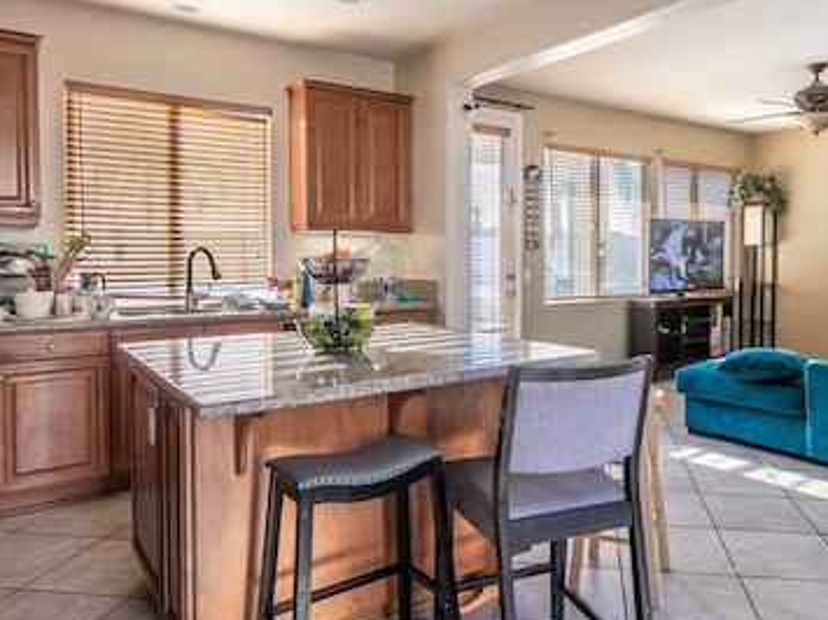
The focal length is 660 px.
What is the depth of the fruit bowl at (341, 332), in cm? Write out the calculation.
Endpoints: (297, 330), (377, 322)
Actual size ~ 30.6 cm
Size in the image = sqrt((377 - 297)**2 + (330 - 322)**2) = 80 px
Distance = focal length * actual size / size in the image = 660 * 30.6 / 80 = 252.4 cm
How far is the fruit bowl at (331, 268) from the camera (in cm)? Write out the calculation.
Endpoints: (302, 268), (367, 267)
Actual size ~ 25.3 cm
Size in the image = sqrt((367 - 302)**2 + (268 - 267)**2) = 65 px
Distance = focal length * actual size / size in the image = 660 * 25.3 / 65 = 256.9 cm
